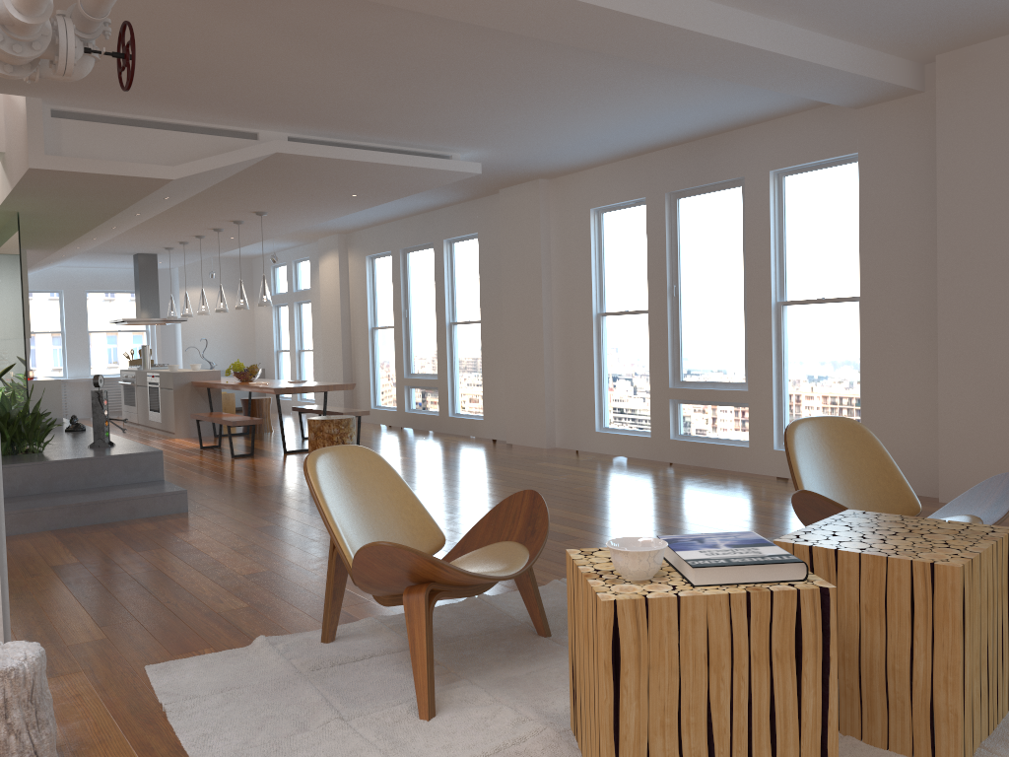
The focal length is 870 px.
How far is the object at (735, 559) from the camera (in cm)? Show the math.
Endpoints: (671, 564), (800, 559)
Physical span ≈ 32.7 cm
Apparent span = √((800 − 671)² + (564 − 559)²) = 129 px
Distance = focal length × physical span ÷ apparent span = 870 × 32.7 ÷ 129 = 220.5 cm
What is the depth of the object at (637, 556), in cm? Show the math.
Endpoints: (607, 546), (667, 546)
Physical span ≈ 14.8 cm
Apparent span = 667 − 607 = 60 px
Distance = focal length × physical span ÷ apparent span = 870 × 14.8 ÷ 60 = 214.6 cm
